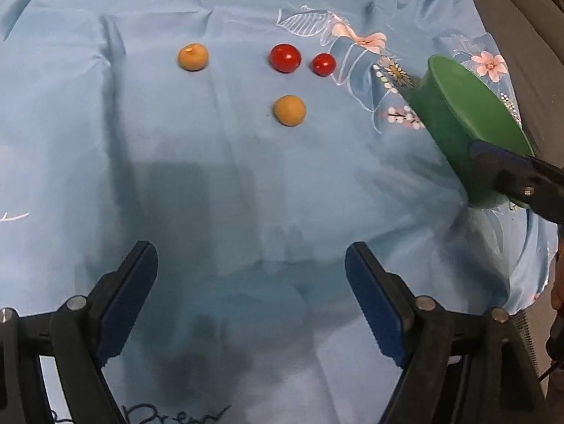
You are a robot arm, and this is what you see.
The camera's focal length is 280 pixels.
Tell me how wide the dark red tomato located at (285,59) is. Give it in cm. 3
How long would a straight line from the blue flowered cloth located at (50,136) to the green bowl located at (478,109) be? Give it in cm. 50
Depth reading at the green bowl located at (478,109)? Give it in cm. 31
Give the depth of the blue flowered cloth relative to the camera. Give it in cm. 16
